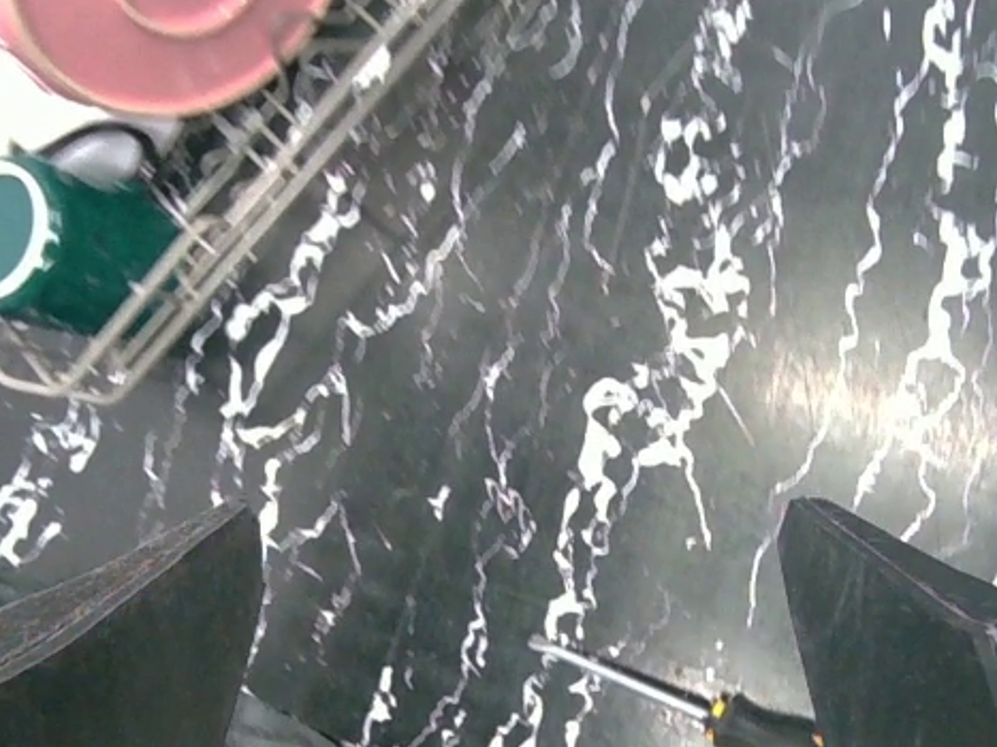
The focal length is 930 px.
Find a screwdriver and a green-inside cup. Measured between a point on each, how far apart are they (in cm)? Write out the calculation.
Screwdriver: pixel (756, 733), depth ≈ 38.7 cm
Green-inside cup: pixel (52, 242), depth ≈ 45.0 cm
Gap across the image ≈ 39.4 cm
Depth gap = 45.0 − 38.7 = 6.3 cm
Distance = √(gap across the image² + depth gap²) = √(39.4² + 6.3²) = 39.9 cm
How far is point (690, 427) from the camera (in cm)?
43.0
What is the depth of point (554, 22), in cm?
48.1
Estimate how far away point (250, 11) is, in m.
0.477
